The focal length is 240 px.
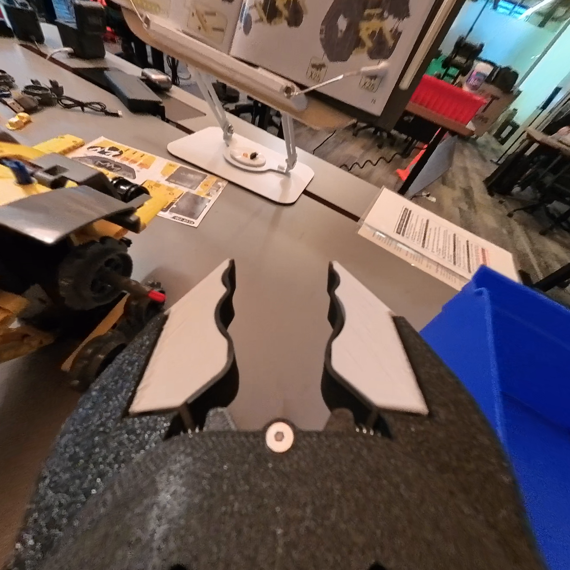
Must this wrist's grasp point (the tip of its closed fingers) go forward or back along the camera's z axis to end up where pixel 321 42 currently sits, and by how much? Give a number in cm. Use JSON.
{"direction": "forward", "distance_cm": 7.5}

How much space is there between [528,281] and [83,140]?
9.209 ft

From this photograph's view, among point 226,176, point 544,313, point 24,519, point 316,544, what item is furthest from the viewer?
point 226,176

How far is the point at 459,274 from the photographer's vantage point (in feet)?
1.250

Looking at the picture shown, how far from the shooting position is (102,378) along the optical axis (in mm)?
68

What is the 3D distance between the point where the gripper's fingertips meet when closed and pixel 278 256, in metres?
0.146

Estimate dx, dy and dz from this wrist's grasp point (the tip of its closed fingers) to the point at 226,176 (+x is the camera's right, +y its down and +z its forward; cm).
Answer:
(-9.2, -15.4, 22.0)

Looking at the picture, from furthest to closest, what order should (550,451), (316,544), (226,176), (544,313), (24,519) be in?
1. (226,176)
2. (550,451)
3. (544,313)
4. (24,519)
5. (316,544)

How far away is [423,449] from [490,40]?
704.7 centimetres

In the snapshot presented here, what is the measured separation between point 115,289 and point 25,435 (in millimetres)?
101

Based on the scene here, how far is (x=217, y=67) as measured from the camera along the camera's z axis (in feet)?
0.881

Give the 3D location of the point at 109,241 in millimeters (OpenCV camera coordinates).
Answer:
(-89, -22, 121)

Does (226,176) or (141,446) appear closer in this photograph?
(141,446)

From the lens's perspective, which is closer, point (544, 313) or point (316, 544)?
point (316, 544)

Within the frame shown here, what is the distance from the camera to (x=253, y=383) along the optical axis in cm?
19.3

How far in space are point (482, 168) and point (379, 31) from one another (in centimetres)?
544.2

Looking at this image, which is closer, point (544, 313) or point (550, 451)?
point (544, 313)

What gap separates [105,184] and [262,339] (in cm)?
15.8

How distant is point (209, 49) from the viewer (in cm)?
25.5

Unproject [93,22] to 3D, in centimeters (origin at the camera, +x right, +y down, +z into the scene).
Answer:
(-39.4, -54.0, 49.2)

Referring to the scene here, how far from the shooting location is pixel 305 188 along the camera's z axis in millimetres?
418

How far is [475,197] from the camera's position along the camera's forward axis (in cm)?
302.0

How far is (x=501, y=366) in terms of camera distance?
0.237 metres

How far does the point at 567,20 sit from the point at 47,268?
7659mm

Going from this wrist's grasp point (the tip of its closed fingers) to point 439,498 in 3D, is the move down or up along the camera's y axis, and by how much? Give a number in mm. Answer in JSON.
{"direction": "down", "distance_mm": 53}

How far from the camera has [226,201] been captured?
339 mm

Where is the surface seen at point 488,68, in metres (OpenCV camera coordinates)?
(1.102, -1.173, 1.293)
